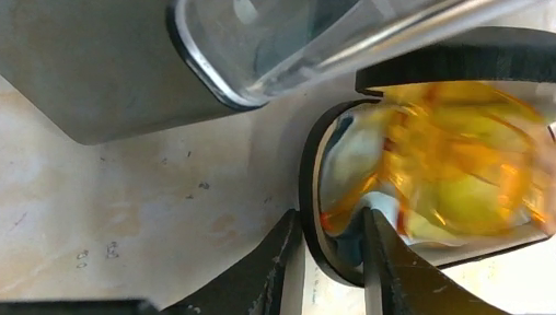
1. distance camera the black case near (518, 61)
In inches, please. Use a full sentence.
The photo places the black case near (518, 61) at a depth of 4.5 in.
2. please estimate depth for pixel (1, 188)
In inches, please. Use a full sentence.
The camera sees pixel (1, 188) at a depth of 4.3 in.
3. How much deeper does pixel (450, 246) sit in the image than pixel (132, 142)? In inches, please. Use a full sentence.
The front-to-back separation from pixel (132, 142) back to pixel (450, 246) is 0.9 in.
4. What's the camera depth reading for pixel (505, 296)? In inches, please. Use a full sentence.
The z-distance from the camera to pixel (505, 296) is 9.7 in.
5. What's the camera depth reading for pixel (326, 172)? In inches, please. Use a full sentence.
Pixel (326, 172) sits 5.7 in from the camera.
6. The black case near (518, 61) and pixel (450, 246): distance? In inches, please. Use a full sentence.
The 3D distance between the black case near (518, 61) and pixel (450, 246) comes to 2.5 in.
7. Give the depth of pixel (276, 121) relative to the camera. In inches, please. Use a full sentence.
From where the picture was taken, pixel (276, 121) is about 5.7 in away.
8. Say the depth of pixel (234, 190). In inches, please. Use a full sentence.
The photo places pixel (234, 190) at a depth of 5.5 in.
